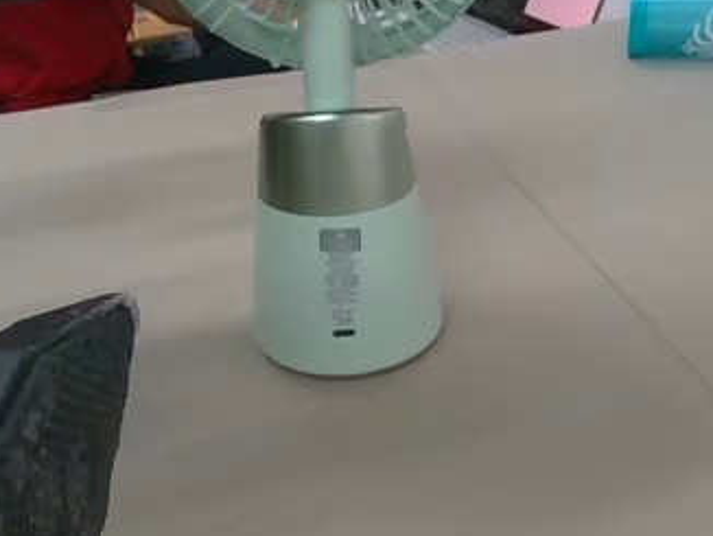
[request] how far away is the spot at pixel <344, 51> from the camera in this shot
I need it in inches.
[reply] 12.0
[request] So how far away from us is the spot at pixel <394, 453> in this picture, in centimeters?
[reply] 30.3
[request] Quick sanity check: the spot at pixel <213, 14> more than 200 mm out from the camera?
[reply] yes
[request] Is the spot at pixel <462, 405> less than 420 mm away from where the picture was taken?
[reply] yes
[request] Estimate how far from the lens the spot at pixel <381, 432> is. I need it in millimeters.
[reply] 314
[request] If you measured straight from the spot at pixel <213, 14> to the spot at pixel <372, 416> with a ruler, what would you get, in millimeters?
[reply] 164
